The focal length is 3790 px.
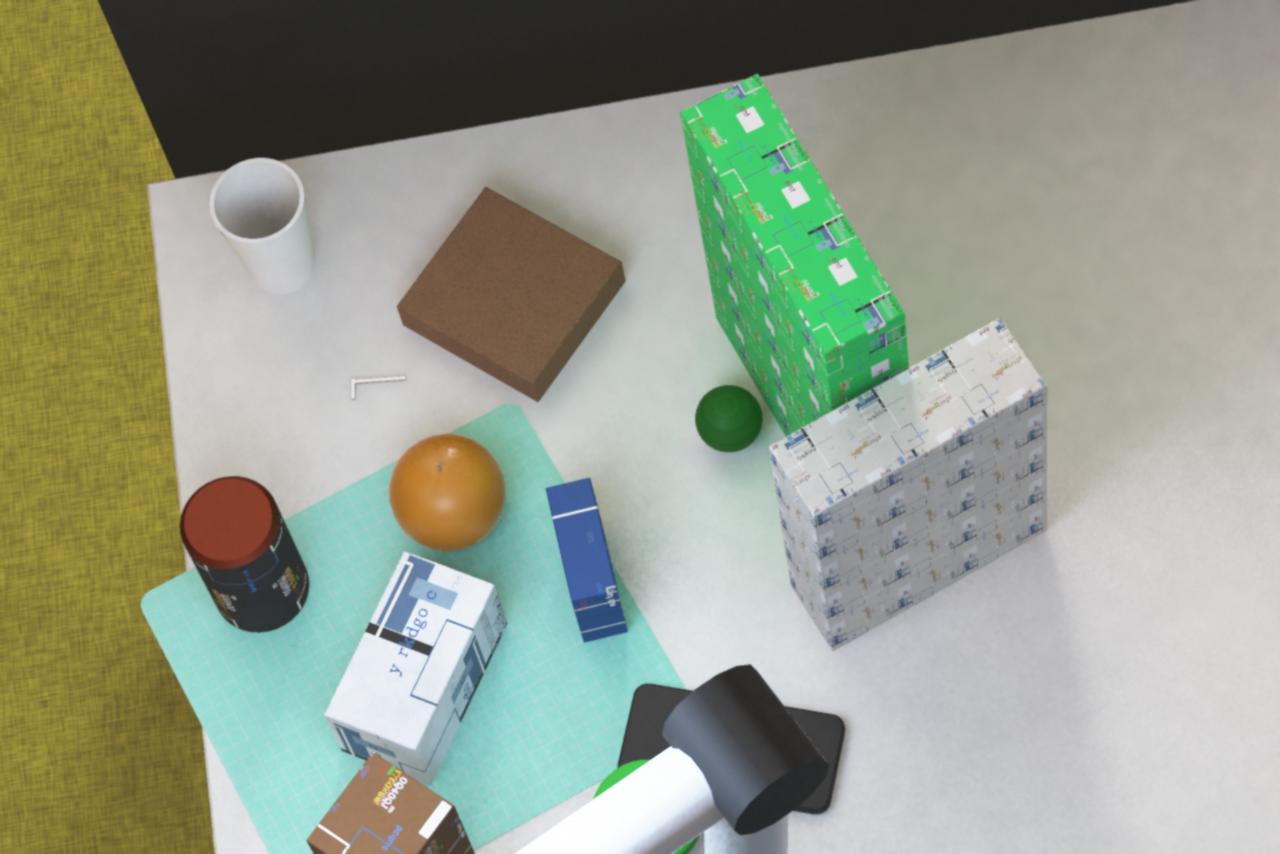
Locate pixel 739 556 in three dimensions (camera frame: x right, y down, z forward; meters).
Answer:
(0.067, 0.088, 2.565)

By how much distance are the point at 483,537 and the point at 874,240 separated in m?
0.352

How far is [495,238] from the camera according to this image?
264.8 cm

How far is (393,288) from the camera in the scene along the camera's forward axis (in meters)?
2.676

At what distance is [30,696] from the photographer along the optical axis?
3.262 meters

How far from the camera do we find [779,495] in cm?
240.2

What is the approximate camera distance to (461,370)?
2.644 meters

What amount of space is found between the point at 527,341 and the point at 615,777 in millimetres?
357

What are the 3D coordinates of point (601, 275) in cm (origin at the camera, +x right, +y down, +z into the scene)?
(-2.7, -10.5, 262.8)

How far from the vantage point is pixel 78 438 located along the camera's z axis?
3.361 m

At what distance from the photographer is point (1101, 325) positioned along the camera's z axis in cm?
261.1

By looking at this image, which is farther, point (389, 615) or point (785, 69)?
point (785, 69)

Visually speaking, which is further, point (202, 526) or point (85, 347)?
point (85, 347)

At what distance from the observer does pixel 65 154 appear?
3484 millimetres

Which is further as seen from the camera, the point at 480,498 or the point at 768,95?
the point at 480,498

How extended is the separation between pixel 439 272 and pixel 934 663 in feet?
1.458

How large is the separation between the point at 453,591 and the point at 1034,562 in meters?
0.390
